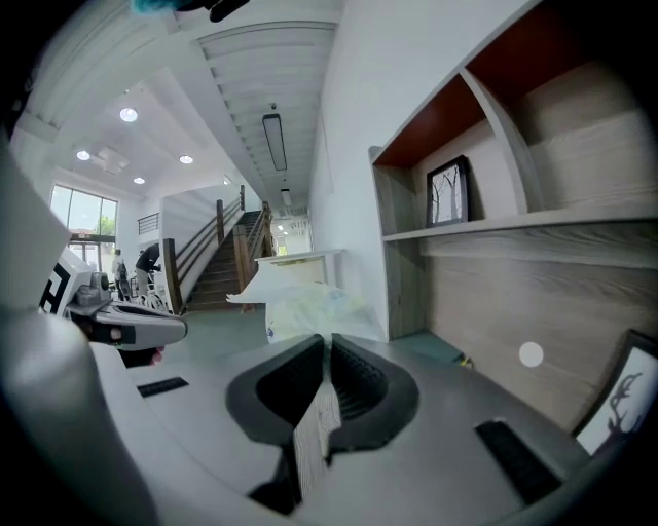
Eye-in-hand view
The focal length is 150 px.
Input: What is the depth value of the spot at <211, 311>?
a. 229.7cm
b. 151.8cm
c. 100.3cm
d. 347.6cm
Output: a
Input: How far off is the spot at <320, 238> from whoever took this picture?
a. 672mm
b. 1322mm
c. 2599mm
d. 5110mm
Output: c
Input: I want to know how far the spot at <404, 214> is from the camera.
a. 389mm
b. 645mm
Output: a
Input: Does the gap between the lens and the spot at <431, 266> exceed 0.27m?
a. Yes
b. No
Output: a
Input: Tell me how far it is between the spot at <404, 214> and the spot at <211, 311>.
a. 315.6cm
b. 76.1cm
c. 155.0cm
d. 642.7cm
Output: a
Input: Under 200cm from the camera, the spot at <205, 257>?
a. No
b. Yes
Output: a
